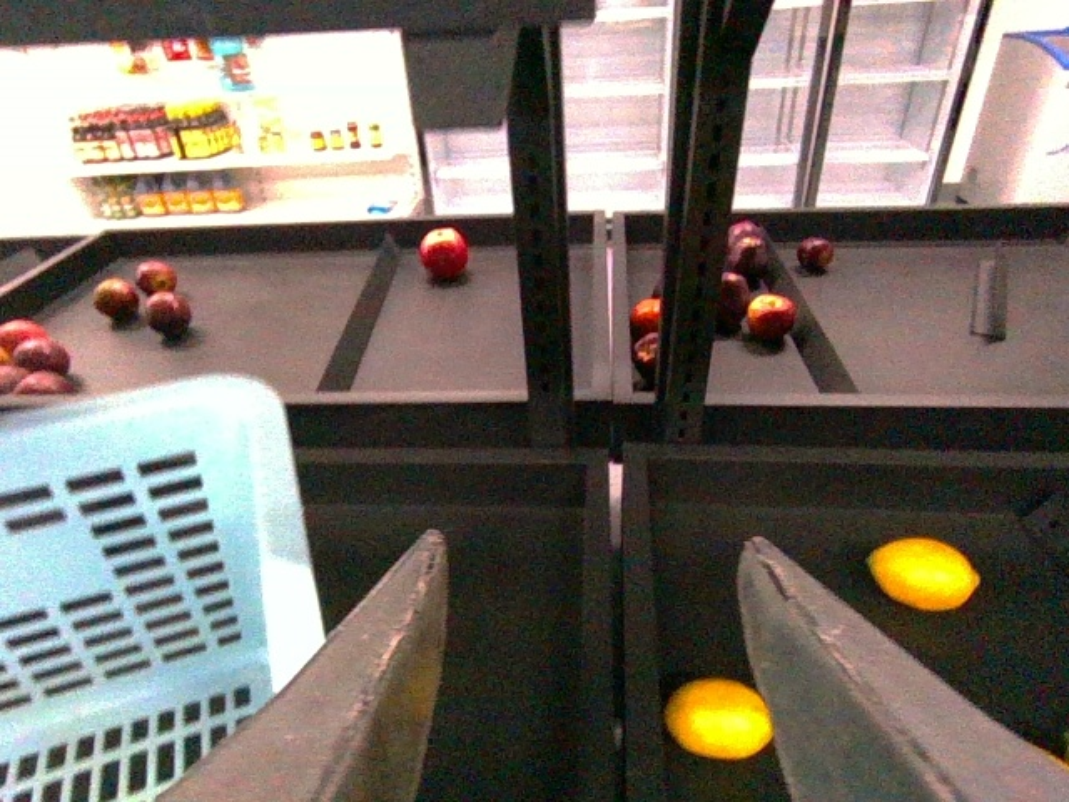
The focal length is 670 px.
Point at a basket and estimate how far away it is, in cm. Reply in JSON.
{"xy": [161, 602], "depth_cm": 36.7}
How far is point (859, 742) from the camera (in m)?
0.07
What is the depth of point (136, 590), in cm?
35.7
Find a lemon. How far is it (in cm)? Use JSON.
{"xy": [922, 572], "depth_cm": 63.1}
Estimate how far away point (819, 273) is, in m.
1.25
